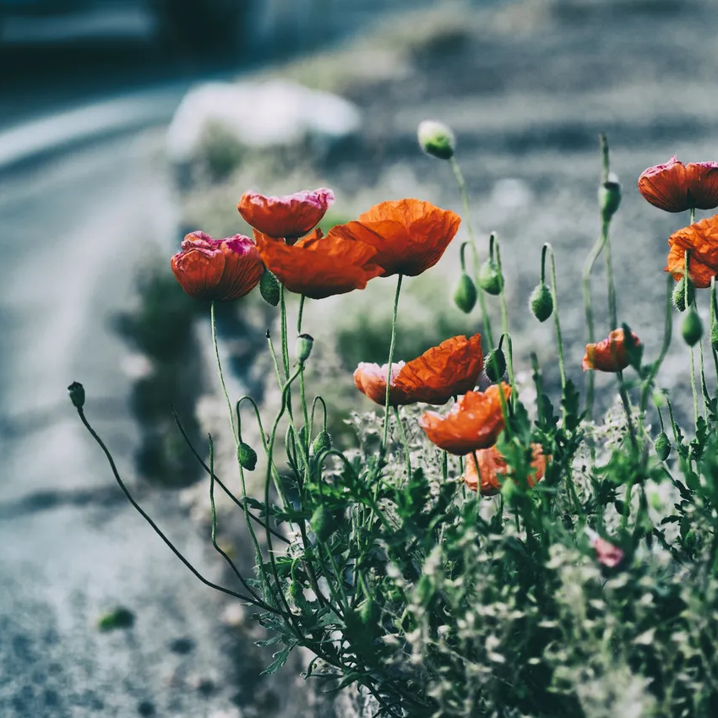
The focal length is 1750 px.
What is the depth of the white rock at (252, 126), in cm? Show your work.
Edges: (166, 137), (357, 107)
Real size ≈ 28.1 cm
Size in pixels = √((357 − 166)² + (137 − 107)²) = 193 px
Depth = focal length × real size ÷ size in pixels = 1750 × 28.1 ÷ 193 = 254.8 cm
